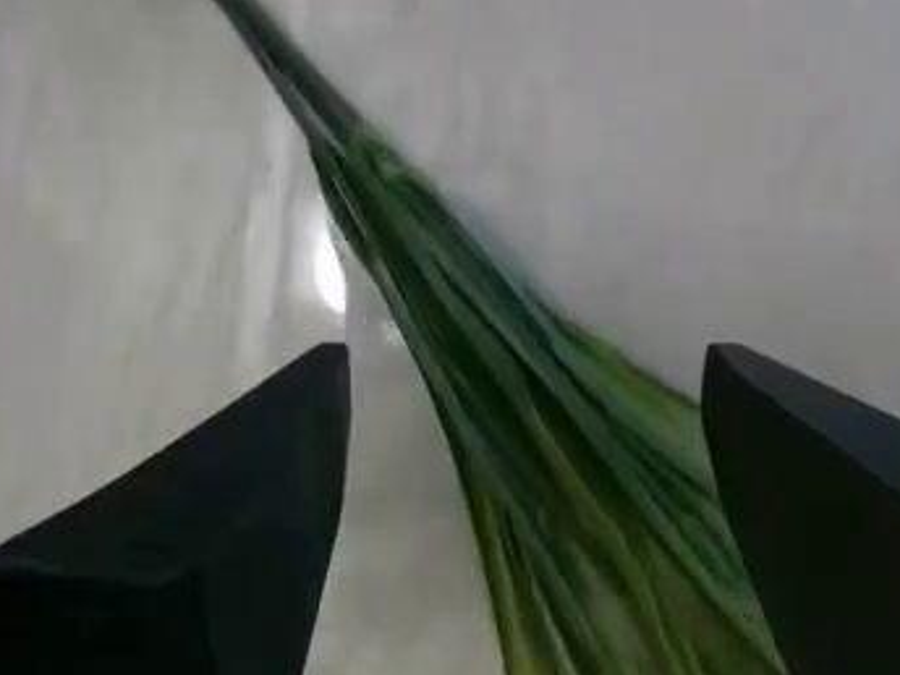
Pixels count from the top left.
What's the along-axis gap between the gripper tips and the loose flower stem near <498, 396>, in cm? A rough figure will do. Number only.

5

